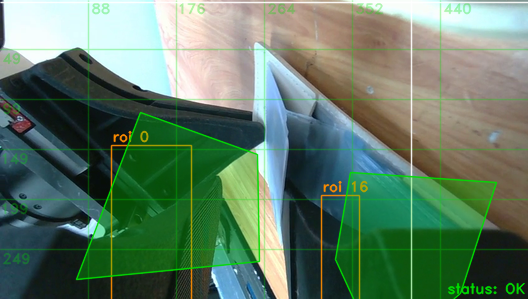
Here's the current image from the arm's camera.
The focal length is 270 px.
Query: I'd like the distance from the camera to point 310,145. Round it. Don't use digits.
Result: twelve centimetres
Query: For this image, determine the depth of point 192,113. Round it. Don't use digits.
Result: sixteen centimetres
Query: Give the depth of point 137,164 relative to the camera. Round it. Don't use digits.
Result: fifteen centimetres
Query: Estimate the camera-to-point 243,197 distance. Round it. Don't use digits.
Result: twenty-nine centimetres
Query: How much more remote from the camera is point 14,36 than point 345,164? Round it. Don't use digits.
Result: thirty-eight centimetres
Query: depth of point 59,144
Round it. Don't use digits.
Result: thirteen centimetres
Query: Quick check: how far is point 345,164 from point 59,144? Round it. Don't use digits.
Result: thirteen centimetres
